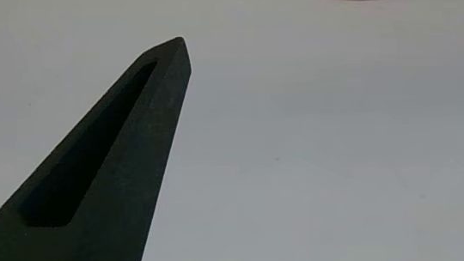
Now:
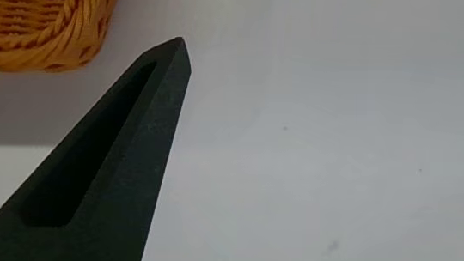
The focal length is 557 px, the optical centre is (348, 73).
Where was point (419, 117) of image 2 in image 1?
[420, 150]
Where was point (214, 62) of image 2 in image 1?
[204, 103]
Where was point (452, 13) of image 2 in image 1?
[448, 62]
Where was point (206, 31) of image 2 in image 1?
[199, 78]
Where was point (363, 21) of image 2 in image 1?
[358, 69]
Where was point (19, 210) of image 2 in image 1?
on the gripper
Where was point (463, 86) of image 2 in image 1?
out of view
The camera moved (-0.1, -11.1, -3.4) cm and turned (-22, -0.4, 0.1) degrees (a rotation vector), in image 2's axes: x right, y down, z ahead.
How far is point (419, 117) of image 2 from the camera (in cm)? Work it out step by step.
Same point in image 1: (420, 150)
Lens distortion: small
Corrected for the turn = (420, 150) rotated by (22, 0.4, -0.1) degrees = (426, -67)
Parallax in y = -67 - 117 = -184 px
Pixels from centre = -67 - 73 = -140 px
Depth = (focal length × move down - pixels from centre × move ahead) / parallax = (557 × (-11.1) - (-140) × (-3.4)) / (-184) = (-6182.7 - 476) / (-184) = -6658.7 / (-184) = 36.2 cm
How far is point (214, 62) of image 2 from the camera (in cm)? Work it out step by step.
Same point in image 1: (204, 103)
Lens distortion: small
Corrected for the turn = (204, 103) rotated by (22, 0.4, -0.1) degrees = (200, -117)
Parallax in y = -117 - 62 = -179 px
Pixels from centre = -117 - 73 = -190 px
Depth = (focal length × move down - pixels from centre × move ahead) / parallax = (557 × (-11.1) - (-190) × (-3.4)) / (-179) = (-6182.7 - 646) / (-179) = -6828.7 / (-179) = 38.1 cm
